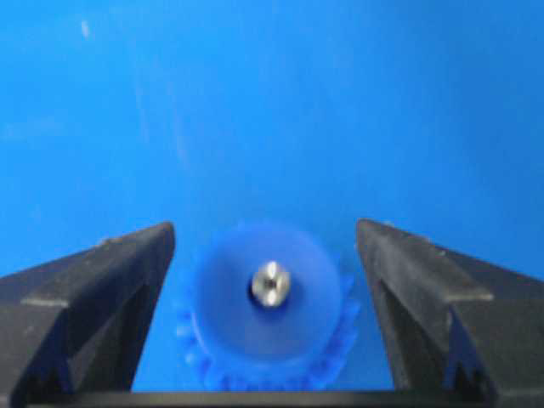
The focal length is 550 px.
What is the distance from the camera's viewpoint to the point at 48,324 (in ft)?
0.289

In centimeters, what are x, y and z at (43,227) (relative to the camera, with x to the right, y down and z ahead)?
(-9.4, 0.6, 23.1)

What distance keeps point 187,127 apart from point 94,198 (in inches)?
2.11

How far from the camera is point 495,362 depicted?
83mm

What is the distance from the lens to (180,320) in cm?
18.3

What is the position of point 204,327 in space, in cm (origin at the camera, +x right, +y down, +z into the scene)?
(-1.9, 3.5, 16.6)

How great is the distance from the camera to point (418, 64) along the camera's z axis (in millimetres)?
281

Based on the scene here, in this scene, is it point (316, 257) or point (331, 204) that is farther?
point (331, 204)

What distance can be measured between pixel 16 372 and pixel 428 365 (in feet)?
0.270

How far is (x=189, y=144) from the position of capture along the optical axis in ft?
0.831

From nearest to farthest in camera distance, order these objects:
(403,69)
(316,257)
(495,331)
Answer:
(495,331) < (316,257) < (403,69)

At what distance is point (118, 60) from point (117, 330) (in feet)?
0.616

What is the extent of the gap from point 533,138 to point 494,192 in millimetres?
39

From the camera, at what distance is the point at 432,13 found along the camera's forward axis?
301 millimetres

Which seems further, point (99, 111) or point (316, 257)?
point (99, 111)

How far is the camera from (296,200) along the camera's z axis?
23.9 centimetres

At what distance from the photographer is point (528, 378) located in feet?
0.256

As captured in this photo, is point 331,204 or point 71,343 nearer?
point 71,343

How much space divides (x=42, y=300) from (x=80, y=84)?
199 mm

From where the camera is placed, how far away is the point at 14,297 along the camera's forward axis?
0.321 ft

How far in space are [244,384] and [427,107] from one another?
0.539ft

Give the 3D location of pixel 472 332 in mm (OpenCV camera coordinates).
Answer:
(33, 20, 89)

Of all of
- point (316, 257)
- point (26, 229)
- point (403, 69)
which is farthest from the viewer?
point (403, 69)
